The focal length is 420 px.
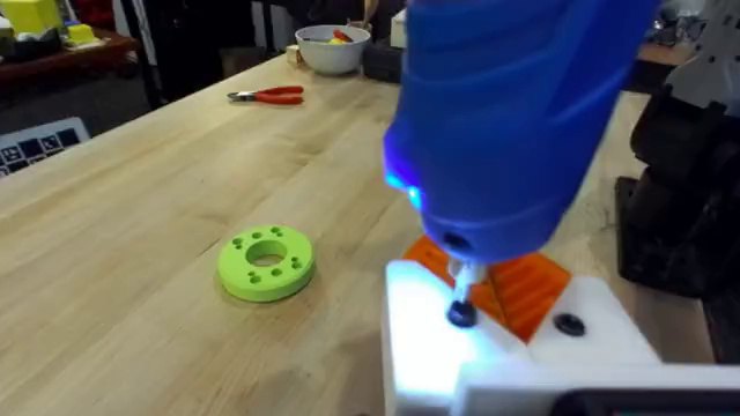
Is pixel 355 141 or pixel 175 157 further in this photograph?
pixel 355 141

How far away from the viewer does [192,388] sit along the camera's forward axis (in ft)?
1.00

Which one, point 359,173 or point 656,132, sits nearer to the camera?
point 656,132

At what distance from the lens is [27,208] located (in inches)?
18.53

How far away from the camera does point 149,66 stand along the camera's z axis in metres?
2.59

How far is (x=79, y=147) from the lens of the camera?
0.59m

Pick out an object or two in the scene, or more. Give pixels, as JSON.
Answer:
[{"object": "screw", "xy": [461, 312]}, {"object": "holder", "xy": [508, 346]}]

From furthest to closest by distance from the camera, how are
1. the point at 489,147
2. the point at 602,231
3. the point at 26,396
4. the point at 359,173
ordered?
the point at 359,173 → the point at 602,231 → the point at 26,396 → the point at 489,147

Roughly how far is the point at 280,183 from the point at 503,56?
47.4cm

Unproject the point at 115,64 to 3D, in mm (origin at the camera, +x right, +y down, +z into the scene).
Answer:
(-2089, -1230, 3494)

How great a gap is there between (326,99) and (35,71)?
3.272ft

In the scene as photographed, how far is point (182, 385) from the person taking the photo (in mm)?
306

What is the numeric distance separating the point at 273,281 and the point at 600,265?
325 mm

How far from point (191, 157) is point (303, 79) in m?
0.35

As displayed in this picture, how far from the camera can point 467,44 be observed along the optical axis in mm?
76

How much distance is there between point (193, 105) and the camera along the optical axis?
2.355ft

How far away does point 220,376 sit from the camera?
31.3 centimetres

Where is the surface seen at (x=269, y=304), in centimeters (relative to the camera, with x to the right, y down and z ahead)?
(-8.5, 8.1, 37.0)
